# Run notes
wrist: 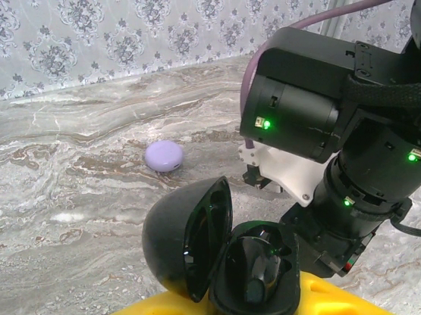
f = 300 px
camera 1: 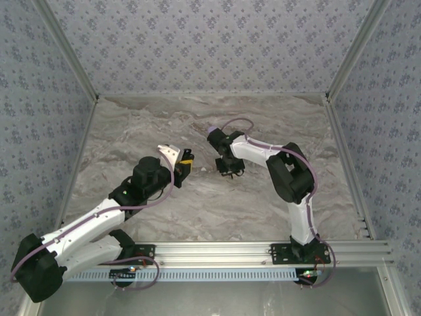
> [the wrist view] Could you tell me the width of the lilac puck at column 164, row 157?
4.9 centimeters
